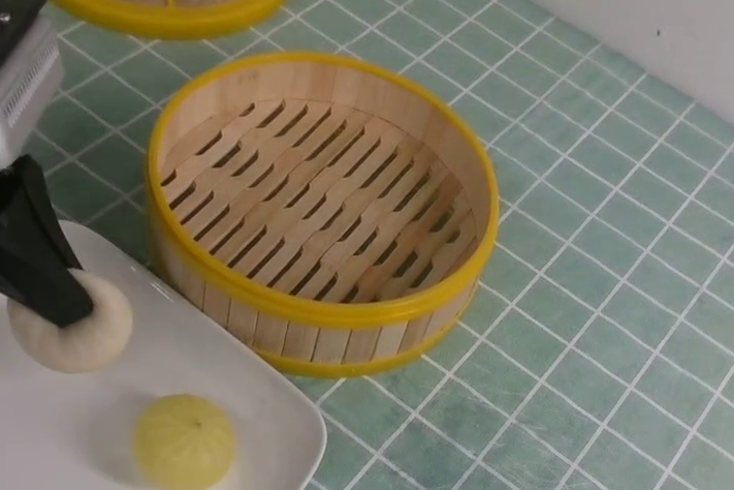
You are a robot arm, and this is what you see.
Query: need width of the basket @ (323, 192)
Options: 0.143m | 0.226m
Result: 0.226m
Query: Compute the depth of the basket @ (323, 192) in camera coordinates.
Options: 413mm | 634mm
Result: 634mm
